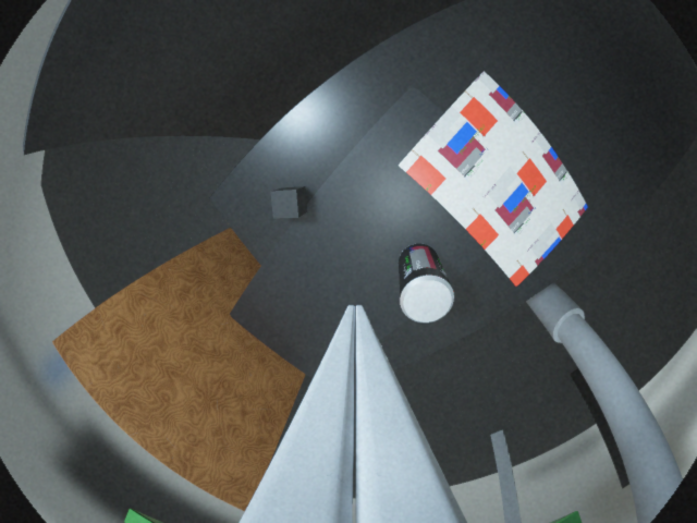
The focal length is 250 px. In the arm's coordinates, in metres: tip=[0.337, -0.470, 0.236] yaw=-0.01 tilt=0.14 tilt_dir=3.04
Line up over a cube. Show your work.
Cube: at (289, 202)
Going straight down, the gripper lands at: (378, 213)
Offset right in the picture ≈ -0.125 m
Offset up in the picture ≈ 0.026 m
Picture right, in the arm's axes = (cos(yaw), sin(yaw)) = (cos(-0.01), sin(-0.01)) = (1.000, -0.010)
Picture up, in the arm's axes = (-sin(yaw), cos(yaw)) = (0.010, 1.000)
Move = offset right × picture right + offset up × picture up = -0.125 × (1.000, -0.010) + 0.026 × (0.010, 1.000) = (-0.125, 0.027) m
New position = tip + move = (0.337, -0.470) + (-0.125, 0.027) = (0.212, -0.443) m
Distance to move = √((-0.125)² + 0.027²) = 0.128 m
Lined up already (within 0.02 m)? 0.128 ≥ 0.02, so no
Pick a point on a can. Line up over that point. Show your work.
Can: at (424, 284)
Going straight down, the gripper lands at: (378, 213)
Offset right in the picture ≈ 0.060 m
Offset up in the picture ≈ -0.052 m
Picture right, in the arm's axes = (cos(yaw), sin(yaw)) = (cos(-0.01), sin(-0.01)) = (1.000, -0.010)
Picture up, in the arm's axes = (-sin(yaw), cos(yaw)) = (0.010, 1.000)
Move = offset right × picture right + offset up × picture up = 0.060 × (1.000, -0.010) + (-0.052) × (0.010, 1.000) = (0.059, -0.053) m
New position = tip + move = (0.337, -0.470) + (0.059, -0.053) = (0.396, -0.523) m
Distance to move = √(0.059² + (-0.053)²) = 0.079 m
Lined up already (within 0.02 m)? 0.079 ≥ 0.02, so no
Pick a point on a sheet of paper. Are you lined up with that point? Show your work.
Sheet of paper: at (498, 178)
Going straight down, the gripper lands at: (378, 213)
Offset right in the picture ≈ 0.185 m
Offset up in the picture ≈ 0.069 m
Picture right, in the arm's axes = (cos(yaw), sin(yaw)) = (cos(-0.01), sin(-0.01)) = (1.000, -0.010)
Picture up, in the arm's axes = (-sin(yaw), cos(yaw)) = (0.010, 1.000)
Move = offset right × picture right + offset up × picture up = 0.185 × (1.000, -0.010) + 0.069 × (0.010, 1.000) = (0.186, 0.067) m
New position = tip + move = (0.337, -0.470) + (0.186, 0.067) = (0.523, -0.403) m
Distance to move = √(0.186² + 0.067²) = 0.198 m
Lined up (within 0.02 m)? 0.198 ≥ 0.02, so no
